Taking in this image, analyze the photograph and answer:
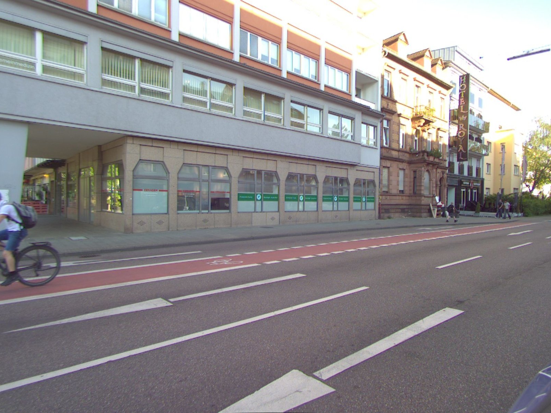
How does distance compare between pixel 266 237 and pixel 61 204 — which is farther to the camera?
pixel 61 204

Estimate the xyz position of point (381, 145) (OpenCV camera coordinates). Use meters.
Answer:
(8.40, -4.63, 27.07)

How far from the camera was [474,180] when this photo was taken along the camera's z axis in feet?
131

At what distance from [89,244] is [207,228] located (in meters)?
5.86

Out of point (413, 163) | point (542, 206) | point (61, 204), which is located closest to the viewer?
point (61, 204)

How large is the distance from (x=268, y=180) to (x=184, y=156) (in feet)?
18.6

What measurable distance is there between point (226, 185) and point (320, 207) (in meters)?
7.30

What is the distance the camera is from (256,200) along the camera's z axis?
18942mm

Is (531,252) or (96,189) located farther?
(96,189)

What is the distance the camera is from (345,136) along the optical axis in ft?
77.4

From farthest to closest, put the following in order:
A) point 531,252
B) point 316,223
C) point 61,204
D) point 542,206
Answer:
point 542,206, point 61,204, point 316,223, point 531,252

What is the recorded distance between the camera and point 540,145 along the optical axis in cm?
4643

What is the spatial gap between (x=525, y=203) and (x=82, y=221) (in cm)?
4586

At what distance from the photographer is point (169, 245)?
40.0ft

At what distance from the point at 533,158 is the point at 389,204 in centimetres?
3304

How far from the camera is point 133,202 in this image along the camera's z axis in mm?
14593

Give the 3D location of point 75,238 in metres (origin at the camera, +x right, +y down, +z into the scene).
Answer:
(-7.20, 1.11, 12.33)

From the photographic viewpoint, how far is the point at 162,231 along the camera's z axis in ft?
48.6

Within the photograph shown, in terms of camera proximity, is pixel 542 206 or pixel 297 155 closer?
pixel 297 155

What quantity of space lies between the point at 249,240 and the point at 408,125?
22.1 m

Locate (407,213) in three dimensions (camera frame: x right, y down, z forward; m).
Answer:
(11.50, 0.58, 29.83)

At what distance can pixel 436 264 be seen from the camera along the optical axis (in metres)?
8.32

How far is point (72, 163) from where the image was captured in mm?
22090
